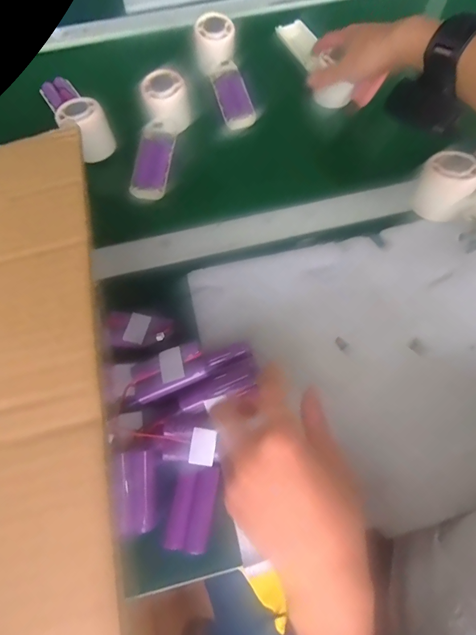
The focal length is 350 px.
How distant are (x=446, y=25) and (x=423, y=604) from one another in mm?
467

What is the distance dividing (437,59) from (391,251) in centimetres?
17.6

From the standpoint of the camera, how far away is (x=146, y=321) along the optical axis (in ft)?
1.152

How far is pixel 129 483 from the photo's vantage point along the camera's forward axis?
0.290 meters

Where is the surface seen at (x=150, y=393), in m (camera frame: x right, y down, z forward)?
(-0.077, 0.067, 0.307)

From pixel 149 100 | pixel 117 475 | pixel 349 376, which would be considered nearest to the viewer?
pixel 117 475

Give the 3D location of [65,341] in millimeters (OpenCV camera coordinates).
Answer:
(-89, 13, 179)

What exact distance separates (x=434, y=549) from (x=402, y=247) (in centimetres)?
28.4

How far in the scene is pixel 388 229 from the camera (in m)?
0.396

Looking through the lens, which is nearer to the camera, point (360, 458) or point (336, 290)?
point (360, 458)

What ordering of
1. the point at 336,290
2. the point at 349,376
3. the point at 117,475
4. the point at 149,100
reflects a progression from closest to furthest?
1. the point at 117,475
2. the point at 349,376
3. the point at 336,290
4. the point at 149,100

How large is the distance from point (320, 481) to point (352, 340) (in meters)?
0.177

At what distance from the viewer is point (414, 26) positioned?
1.085ft

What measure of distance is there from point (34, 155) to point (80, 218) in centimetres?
6.4

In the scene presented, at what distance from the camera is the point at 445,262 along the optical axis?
376mm

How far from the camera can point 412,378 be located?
33.7cm

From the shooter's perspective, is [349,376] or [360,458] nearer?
[360,458]

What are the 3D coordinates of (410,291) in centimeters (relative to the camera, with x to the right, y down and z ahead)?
(18.3, -2.8, 37.0)

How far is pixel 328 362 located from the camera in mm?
341

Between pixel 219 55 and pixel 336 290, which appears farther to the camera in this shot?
pixel 219 55

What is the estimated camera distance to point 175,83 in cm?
43.5

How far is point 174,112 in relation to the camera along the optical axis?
43.9cm

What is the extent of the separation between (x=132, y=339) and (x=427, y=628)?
31.2cm
